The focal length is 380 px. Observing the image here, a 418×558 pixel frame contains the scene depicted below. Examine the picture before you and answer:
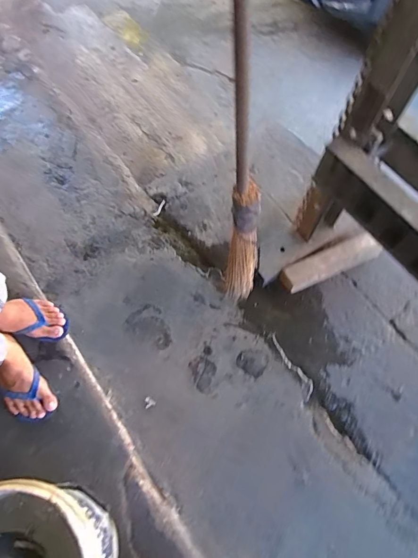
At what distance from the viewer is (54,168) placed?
1514 millimetres

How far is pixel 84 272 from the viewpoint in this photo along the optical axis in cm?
133.0

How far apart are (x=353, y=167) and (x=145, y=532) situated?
93.8 cm

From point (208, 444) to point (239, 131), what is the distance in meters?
0.852

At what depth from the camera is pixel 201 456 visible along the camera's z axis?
107.1cm

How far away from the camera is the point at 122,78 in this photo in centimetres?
226.0

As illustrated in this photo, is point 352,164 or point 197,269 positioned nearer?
point 352,164

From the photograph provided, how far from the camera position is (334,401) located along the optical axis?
1173 mm

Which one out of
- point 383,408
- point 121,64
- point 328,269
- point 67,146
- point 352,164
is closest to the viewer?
point 352,164

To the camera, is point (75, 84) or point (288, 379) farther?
point (75, 84)

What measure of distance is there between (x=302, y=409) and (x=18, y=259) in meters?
0.963

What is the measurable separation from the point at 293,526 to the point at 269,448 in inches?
7.54

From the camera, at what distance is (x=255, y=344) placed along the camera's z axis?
1232 millimetres

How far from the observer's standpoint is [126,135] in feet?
6.094

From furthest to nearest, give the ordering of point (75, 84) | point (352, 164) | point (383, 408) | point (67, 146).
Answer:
point (75, 84) → point (67, 146) → point (383, 408) → point (352, 164)

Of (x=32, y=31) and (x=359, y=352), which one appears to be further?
(x=32, y=31)

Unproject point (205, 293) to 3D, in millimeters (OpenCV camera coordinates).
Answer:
(-12, 49, 1295)

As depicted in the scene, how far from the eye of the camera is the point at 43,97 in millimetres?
1678

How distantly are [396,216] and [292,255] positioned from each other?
0.461 metres

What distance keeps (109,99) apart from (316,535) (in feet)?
6.636

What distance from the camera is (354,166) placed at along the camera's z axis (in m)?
0.878

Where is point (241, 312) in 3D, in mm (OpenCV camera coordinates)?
(109, 113, 1271)

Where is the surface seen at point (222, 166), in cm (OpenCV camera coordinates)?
(5.4, -44.9, 151.4)
